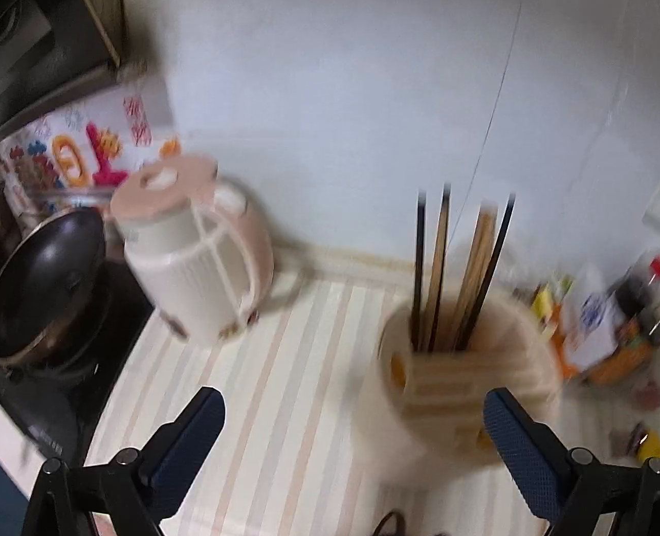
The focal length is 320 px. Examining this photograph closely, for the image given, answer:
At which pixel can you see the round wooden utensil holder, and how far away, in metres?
(468, 389), 0.193 metres

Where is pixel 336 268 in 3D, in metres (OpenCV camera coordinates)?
(0.011, 0.001, 0.505)

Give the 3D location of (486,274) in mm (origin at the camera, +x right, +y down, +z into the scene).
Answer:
(117, 3, 214)

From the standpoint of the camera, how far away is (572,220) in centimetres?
32.7

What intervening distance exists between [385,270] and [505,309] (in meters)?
0.26

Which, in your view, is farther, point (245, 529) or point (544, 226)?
point (544, 226)

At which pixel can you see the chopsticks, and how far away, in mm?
(473, 269), 218 mm

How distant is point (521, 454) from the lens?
0.224 ft

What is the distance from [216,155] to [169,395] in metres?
0.35

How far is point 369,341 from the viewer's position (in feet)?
1.48

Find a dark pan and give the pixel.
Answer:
(42, 278)

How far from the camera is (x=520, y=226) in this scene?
365 millimetres

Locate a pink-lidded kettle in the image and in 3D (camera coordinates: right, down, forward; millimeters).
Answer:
(196, 257), at (-137, -14, 301)

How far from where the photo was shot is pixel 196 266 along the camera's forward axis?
0.31 m

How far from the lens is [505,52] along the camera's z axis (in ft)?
0.74

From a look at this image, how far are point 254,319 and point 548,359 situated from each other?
0.39 meters

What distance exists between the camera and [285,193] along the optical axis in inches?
17.27

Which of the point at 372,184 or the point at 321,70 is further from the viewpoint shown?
the point at 372,184

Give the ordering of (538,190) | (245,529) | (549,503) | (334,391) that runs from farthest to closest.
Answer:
1. (334,391)
2. (538,190)
3. (245,529)
4. (549,503)

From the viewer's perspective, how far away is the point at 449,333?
0.25 meters

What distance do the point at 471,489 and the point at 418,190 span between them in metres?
0.40
